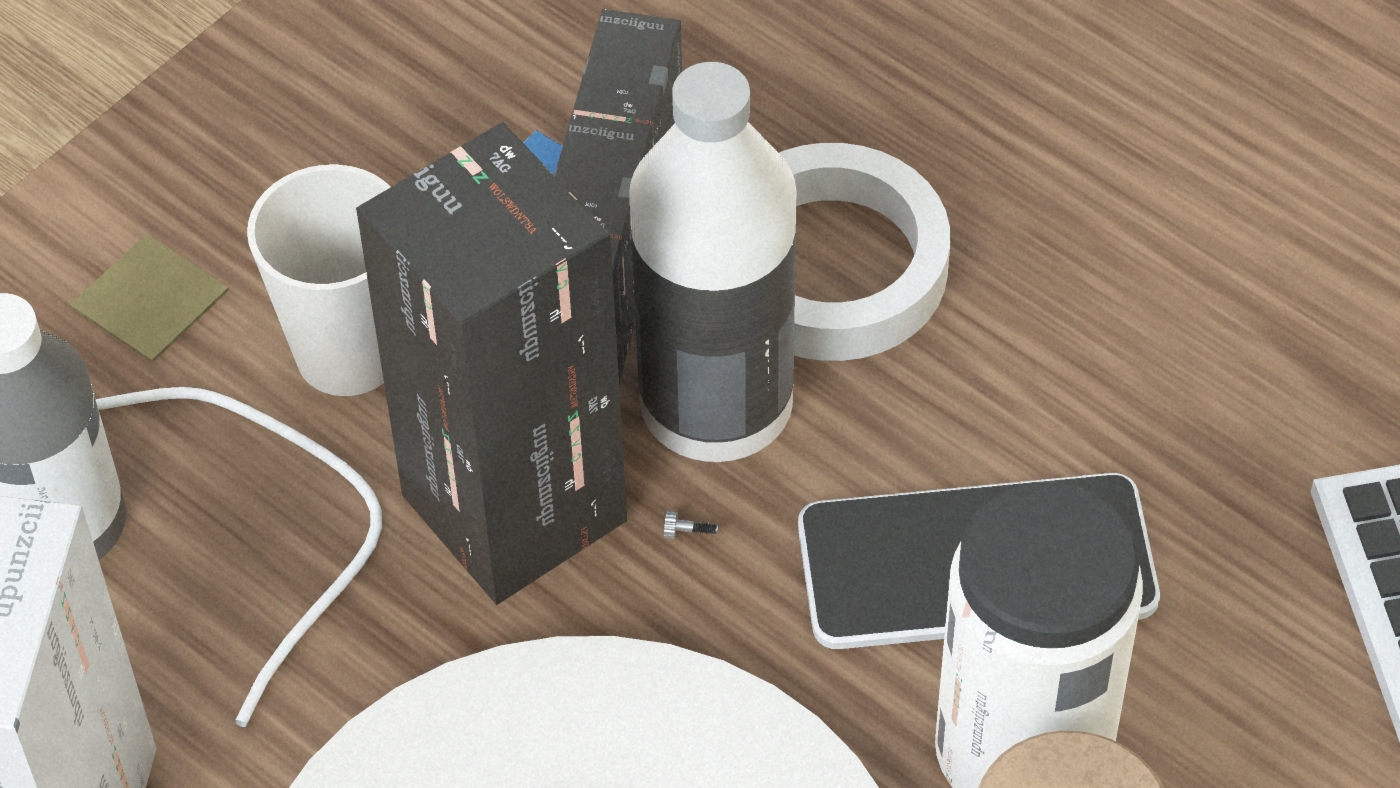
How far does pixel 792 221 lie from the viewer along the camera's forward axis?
1.333 meters

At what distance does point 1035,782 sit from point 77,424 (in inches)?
16.31

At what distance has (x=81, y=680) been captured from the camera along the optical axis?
123.2 centimetres

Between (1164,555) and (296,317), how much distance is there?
38.1cm

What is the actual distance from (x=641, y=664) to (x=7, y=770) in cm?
28.3

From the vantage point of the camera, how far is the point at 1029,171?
1523 mm

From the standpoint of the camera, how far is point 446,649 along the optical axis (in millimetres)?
1382

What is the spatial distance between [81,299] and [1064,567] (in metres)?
0.500

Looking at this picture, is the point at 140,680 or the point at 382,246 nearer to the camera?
the point at 382,246

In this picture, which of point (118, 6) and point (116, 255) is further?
point (118, 6)

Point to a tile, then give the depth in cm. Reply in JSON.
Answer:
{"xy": [149, 298], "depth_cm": 148.6}

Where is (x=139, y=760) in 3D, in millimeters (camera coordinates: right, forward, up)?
(-225, 1331, -147)

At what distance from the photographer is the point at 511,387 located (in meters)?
1.282

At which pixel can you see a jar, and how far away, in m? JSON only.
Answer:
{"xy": [1035, 624], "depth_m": 1.210}

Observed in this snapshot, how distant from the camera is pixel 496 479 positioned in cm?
132.2

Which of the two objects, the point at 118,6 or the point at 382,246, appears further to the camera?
the point at 118,6

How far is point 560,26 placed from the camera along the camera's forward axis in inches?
62.11

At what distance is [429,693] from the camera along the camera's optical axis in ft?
4.417

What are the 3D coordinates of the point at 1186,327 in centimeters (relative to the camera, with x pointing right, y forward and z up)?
(21.6, 147.2, 3.0)
